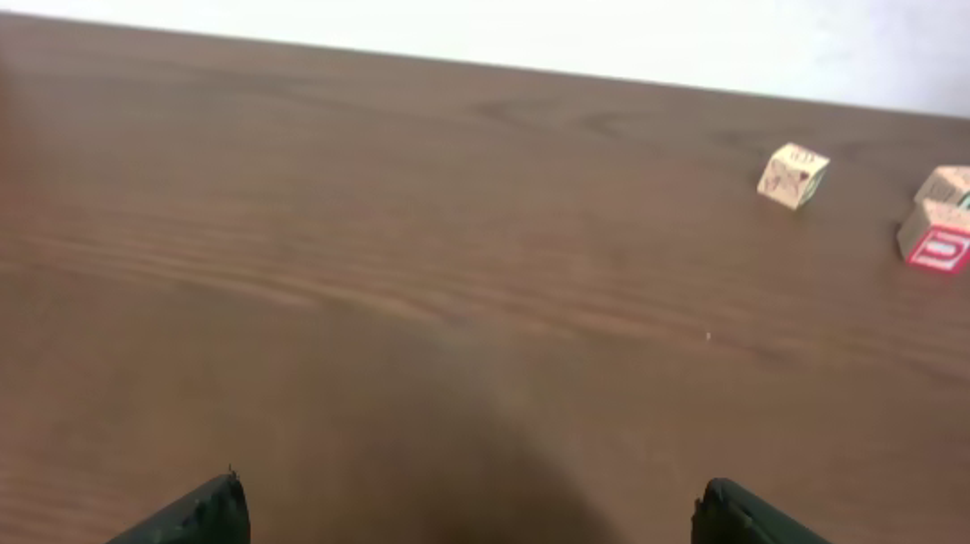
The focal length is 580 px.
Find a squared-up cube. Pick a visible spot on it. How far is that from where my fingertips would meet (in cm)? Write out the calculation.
Where the fingertips would meet: pixel (467, 510), depth ≈ 9.5 cm
Squared-up cube: pixel (797, 167), depth ≈ 38.1 cm
Forward = object depth − fingertip depth = 38.1 − 9.5 = 28.6 cm
Right of the fingertips ≈ 21.5 cm
Down from the fingertips ≈ -12.4 cm
Distance = √(forward² + right² + down²) = √(28.6² + 21.5² + (-12.4)²) = 37.9 cm
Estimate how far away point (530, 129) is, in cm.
45.3
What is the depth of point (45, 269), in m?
0.301
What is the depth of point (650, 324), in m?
0.302
